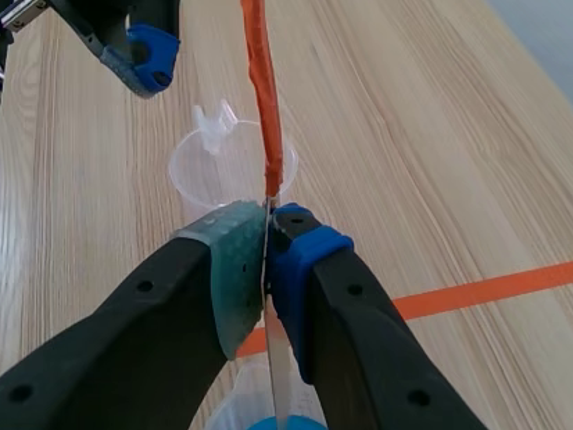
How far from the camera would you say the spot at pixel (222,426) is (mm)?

approx. 307 millimeters

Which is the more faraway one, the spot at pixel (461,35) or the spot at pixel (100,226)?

the spot at pixel (461,35)

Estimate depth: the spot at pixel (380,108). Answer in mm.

approx. 583 millimeters

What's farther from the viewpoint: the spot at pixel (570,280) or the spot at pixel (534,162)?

the spot at pixel (534,162)

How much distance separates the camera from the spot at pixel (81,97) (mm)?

approx. 590 millimeters

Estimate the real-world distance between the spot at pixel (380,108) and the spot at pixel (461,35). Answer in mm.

approx. 188 millimeters

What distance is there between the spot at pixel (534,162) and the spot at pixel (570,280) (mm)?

approx. 140 millimeters

